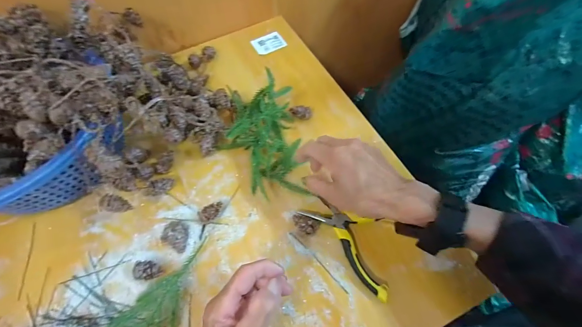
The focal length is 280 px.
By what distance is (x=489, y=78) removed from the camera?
0.440 m

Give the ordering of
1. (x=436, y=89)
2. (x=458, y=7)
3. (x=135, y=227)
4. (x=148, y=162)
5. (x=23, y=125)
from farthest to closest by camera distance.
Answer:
(x=436, y=89), (x=148, y=162), (x=135, y=227), (x=458, y=7), (x=23, y=125)

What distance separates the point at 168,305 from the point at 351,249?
226 millimetres

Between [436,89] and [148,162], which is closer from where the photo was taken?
[148,162]

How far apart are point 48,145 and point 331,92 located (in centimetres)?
39.4

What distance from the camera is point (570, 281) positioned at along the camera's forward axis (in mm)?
211

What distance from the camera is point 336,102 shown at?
472 millimetres

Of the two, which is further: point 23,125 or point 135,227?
point 135,227

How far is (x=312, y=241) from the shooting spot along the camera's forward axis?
360 mm

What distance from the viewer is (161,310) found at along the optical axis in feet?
1.054

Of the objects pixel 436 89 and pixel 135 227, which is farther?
pixel 436 89

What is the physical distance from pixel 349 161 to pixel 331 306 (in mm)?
173

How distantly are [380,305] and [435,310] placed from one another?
0.198ft

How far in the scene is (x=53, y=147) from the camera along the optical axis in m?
0.307

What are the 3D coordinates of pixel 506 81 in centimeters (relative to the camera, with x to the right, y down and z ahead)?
(31.7, -12.1, 40.8)

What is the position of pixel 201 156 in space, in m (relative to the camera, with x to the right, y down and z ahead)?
(-0.139, -0.010, 0.432)

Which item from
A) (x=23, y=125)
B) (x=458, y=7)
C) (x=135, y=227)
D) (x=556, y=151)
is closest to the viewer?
(x=23, y=125)

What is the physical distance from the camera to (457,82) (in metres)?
0.479

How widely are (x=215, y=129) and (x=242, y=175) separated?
78 millimetres

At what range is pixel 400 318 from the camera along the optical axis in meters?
0.316

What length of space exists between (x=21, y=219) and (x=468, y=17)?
0.650m

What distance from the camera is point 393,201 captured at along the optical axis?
27.1 centimetres

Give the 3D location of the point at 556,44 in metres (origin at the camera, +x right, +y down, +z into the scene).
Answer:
(0.339, -0.152, 0.356)
